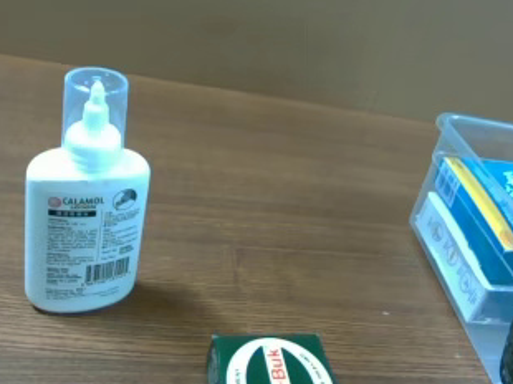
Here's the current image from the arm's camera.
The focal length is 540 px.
Q: Camera distance of the bottle at 86,176?
A: 0.26 meters
Q: For a two-finger grasp, how wide is the bottle at 86,176?
A: 0.06 meters
